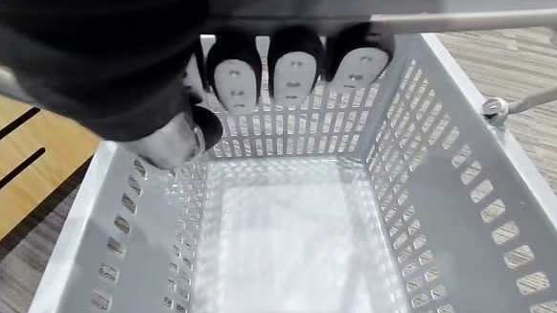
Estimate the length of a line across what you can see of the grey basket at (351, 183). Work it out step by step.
True span ≈ 25.6 cm
Endpoints: (82, 183), (545, 183)
Span in pixels = 545 - 82 = 463 px
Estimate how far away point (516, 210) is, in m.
0.153
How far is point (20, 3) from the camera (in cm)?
4.6
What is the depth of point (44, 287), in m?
0.136
